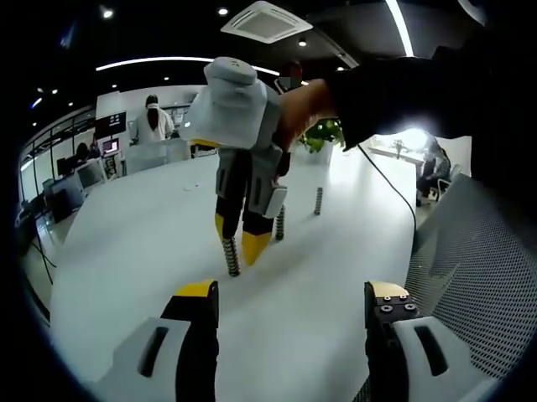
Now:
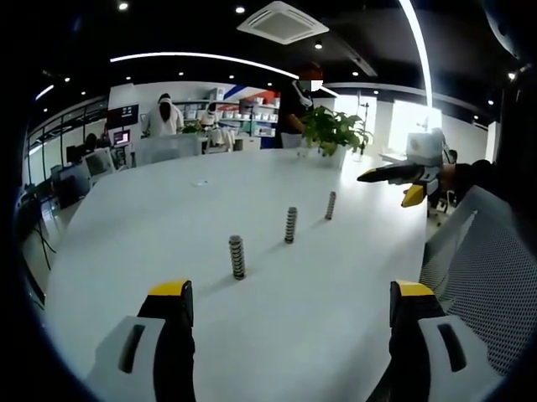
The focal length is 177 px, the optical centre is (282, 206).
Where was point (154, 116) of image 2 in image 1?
[142, 123]
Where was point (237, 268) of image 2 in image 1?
[231, 265]
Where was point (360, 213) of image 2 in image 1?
[348, 206]
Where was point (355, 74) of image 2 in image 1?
[340, 69]
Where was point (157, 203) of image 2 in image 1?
[150, 210]
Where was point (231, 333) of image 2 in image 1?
[230, 328]
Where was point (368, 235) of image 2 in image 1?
[357, 228]
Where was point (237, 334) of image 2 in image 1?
[235, 329]
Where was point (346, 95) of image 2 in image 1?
hidden
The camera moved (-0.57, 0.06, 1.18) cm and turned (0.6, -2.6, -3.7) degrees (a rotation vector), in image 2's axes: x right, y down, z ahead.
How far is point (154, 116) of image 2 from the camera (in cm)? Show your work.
Match in image 1: (142, 123)
Lens distortion: too large to triangulate
Depth ≈ 138.8 cm
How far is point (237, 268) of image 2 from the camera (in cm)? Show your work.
Match in image 1: (231, 265)
Lens distortion: small
With the camera's turn undone = (231, 265) rotated by (-0.6, 2.6, 3.7) degrees = (236, 263)
Disparity in y = 263 - 268 = -5 px, too small to triangulate
Depth ≈ 19.9 cm
